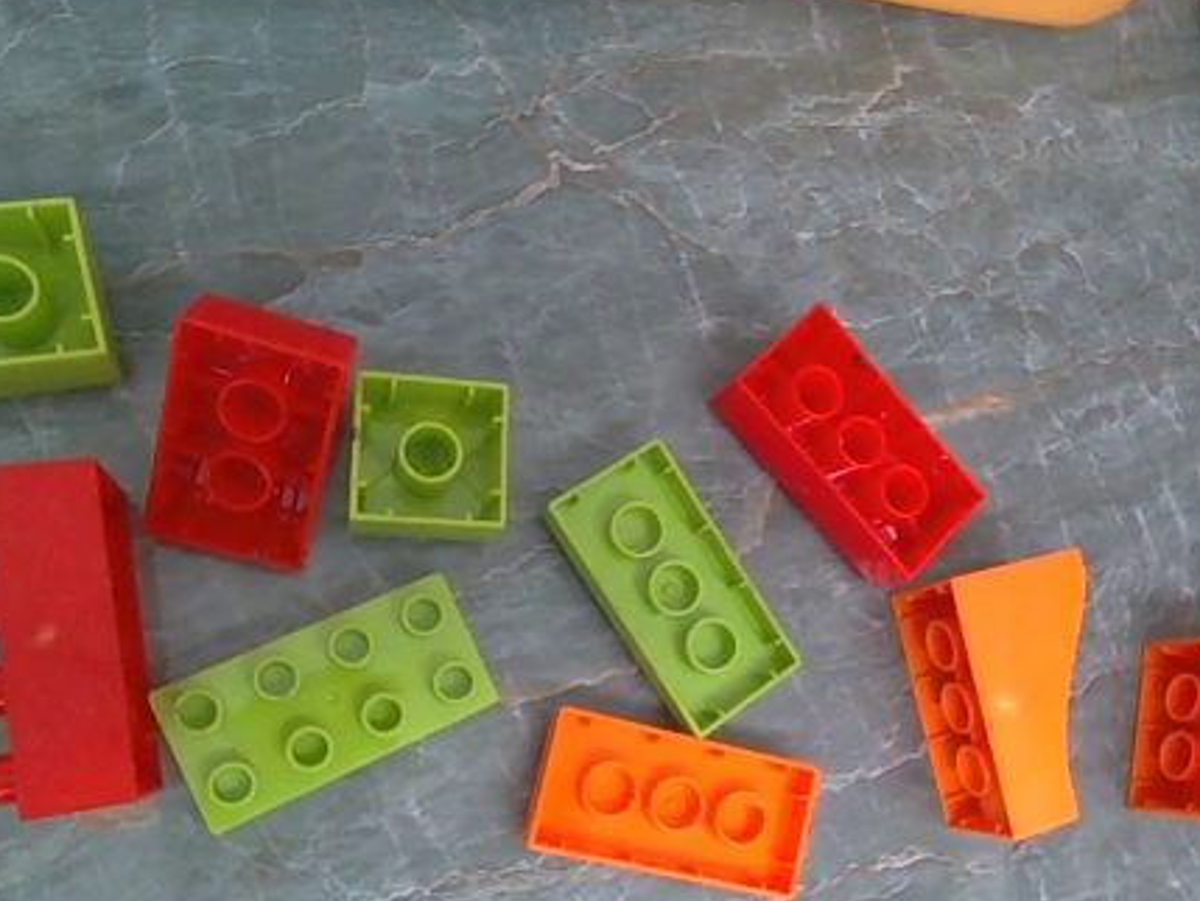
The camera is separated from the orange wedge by 25.9 centimetres.
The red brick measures 3.7 centimetres across.
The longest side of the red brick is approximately 6.4 centimetres.
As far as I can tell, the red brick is 27.1 centimetres from the camera.
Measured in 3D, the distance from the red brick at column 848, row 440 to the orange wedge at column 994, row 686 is 6.9 centimetres.
